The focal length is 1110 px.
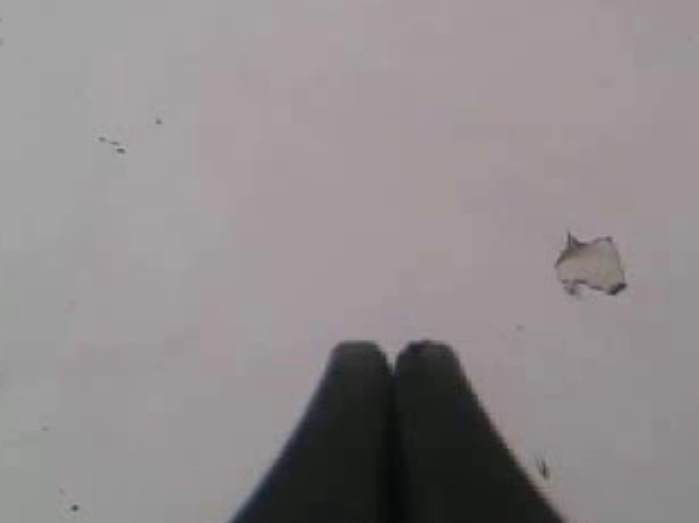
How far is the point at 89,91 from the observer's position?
13.11 inches

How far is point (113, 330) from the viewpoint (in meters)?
0.281

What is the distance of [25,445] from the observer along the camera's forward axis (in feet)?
0.850

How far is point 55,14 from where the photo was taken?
1.159ft

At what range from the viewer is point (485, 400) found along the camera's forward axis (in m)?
0.283

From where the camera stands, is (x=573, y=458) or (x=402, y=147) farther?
(x=402, y=147)

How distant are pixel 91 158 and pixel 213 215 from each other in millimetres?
39

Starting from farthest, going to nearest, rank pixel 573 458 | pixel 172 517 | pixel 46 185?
pixel 46 185 > pixel 573 458 > pixel 172 517

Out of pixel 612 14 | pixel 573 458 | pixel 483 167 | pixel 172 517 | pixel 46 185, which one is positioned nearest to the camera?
pixel 172 517

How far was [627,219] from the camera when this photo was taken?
33.4cm

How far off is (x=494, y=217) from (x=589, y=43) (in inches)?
3.87

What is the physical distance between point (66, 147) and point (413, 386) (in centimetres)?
23.3

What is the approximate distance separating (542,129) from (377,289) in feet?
0.297

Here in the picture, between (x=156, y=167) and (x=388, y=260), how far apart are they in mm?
72

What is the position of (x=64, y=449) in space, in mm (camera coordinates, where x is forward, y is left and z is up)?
(259, 64, -42)

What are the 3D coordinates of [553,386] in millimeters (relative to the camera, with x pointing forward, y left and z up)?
(290, -53, -32)

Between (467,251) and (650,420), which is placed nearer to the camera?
(650,420)

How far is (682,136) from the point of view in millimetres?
362

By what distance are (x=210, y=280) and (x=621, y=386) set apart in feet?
0.363

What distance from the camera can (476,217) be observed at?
1.062ft

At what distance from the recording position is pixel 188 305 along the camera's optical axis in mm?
289

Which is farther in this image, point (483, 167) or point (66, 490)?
point (483, 167)

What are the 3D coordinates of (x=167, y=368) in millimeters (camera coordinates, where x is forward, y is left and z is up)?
(277, 44, -26)
